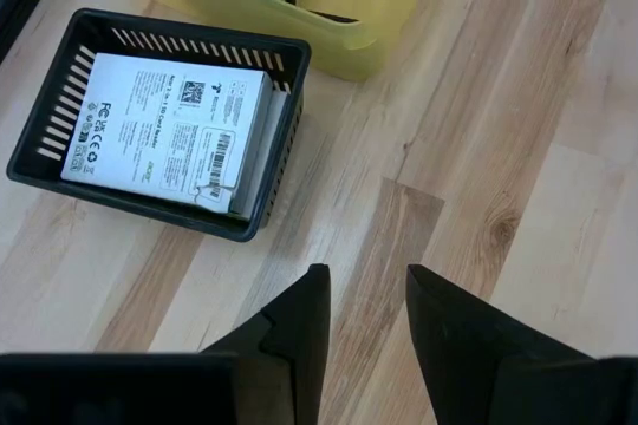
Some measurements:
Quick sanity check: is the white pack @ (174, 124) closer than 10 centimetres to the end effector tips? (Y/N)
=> N
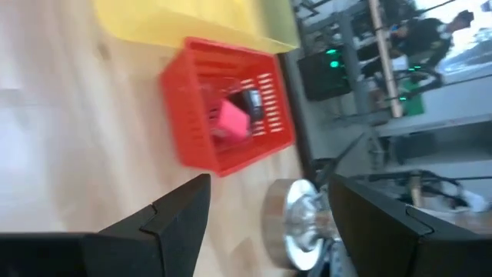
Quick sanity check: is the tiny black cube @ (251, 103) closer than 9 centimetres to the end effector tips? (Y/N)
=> N
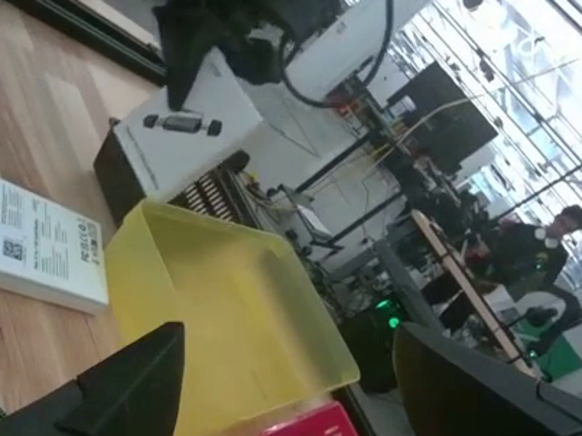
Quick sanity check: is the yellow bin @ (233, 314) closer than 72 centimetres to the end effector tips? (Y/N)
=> Y
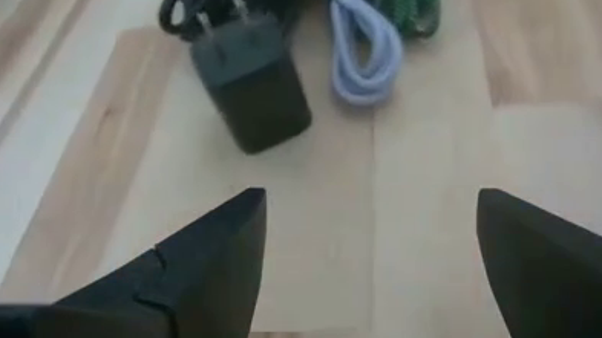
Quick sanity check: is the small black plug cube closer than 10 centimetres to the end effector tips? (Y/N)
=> Y
